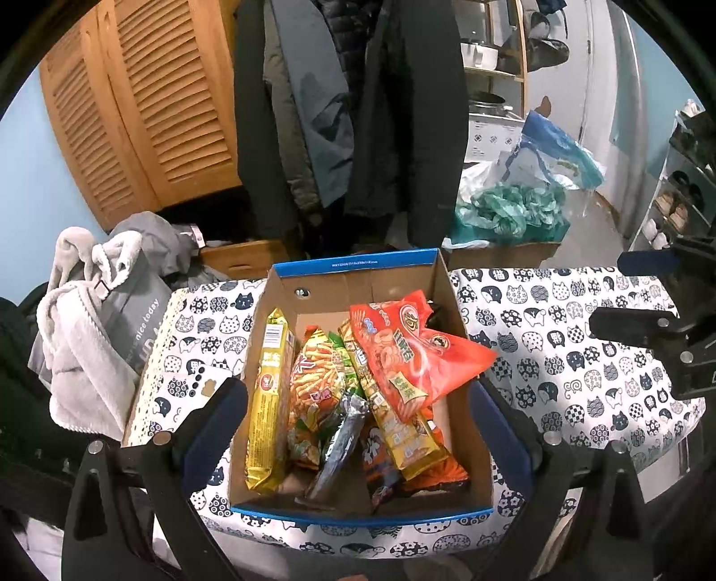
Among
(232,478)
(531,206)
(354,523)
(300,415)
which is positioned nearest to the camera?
(354,523)

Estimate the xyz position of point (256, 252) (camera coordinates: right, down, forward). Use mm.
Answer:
(-331, -163, 859)

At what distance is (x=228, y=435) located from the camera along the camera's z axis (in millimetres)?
84

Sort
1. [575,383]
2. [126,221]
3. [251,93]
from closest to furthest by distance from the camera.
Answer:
[575,383] < [251,93] < [126,221]

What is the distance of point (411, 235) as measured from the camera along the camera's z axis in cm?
57.9

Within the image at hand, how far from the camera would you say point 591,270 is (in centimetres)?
41.0

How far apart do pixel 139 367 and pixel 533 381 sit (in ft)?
2.223

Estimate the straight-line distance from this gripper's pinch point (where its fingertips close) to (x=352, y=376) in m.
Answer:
0.168

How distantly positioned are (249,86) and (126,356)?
0.604m

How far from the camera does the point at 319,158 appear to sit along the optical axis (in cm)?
55.2

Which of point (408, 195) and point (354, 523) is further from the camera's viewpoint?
point (408, 195)

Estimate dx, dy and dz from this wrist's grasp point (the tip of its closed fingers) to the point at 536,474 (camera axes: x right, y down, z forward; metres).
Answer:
(0.049, 0.013, -0.079)

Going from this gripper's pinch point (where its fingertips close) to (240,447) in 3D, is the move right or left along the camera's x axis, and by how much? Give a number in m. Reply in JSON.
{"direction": "left", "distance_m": 0.111}

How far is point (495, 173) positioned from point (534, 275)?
1.237ft

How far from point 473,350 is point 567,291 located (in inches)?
13.23

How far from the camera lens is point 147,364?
0.398 meters

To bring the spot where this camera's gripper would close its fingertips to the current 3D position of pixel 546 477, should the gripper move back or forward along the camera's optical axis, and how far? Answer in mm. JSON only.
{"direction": "back", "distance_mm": 83}

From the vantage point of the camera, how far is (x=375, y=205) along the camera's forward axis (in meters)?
0.659

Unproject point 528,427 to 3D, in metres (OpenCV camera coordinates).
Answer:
(0.054, 0.039, 0.067)

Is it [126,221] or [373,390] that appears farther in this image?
[126,221]

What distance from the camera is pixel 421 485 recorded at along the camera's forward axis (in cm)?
22.0

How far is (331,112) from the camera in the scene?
1.603 feet

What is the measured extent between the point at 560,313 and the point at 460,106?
436 millimetres

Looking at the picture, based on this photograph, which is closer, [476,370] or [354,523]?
[354,523]

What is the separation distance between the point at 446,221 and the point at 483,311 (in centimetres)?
23.6

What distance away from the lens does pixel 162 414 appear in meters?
0.346

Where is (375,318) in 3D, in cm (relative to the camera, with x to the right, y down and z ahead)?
(2.1, 1.9, 29.2)
